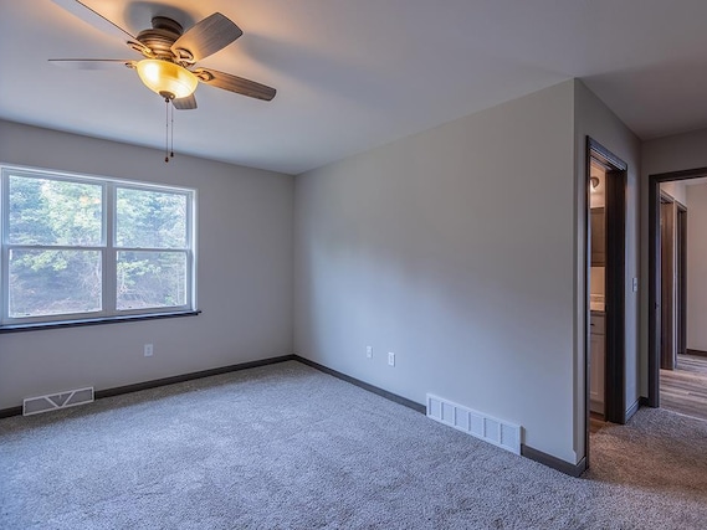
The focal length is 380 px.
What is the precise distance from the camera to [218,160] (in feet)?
14.4

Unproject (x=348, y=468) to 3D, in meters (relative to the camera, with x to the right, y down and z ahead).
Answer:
(-0.03, 1.29, 2.40)

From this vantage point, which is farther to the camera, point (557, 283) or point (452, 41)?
point (557, 283)

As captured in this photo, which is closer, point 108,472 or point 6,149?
point 108,472

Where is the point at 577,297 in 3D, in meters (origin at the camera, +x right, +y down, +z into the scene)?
(1.39, 0.20, 2.29)

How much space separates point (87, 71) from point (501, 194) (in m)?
2.80

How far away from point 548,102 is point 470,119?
61 cm

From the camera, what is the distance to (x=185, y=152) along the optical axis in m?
4.07

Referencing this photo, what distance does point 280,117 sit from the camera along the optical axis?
3040 mm

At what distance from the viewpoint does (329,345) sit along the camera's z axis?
14.5 feet

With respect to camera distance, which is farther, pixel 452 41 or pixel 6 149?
pixel 6 149

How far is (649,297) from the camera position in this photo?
3.32 metres

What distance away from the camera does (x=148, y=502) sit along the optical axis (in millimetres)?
2086

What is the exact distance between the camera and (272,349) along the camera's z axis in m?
4.87

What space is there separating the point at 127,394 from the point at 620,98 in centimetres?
488

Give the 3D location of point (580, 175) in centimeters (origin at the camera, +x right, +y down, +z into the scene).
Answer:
(144, -57, 233)

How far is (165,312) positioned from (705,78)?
4852mm

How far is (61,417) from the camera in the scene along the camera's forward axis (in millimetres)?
3220

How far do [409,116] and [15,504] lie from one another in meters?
3.44

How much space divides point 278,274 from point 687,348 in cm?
584

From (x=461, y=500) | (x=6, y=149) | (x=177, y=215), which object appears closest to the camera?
(x=461, y=500)

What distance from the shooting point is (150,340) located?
13.0 ft

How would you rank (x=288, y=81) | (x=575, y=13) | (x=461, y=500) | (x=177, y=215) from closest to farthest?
(x=575, y=13) → (x=461, y=500) → (x=288, y=81) → (x=177, y=215)
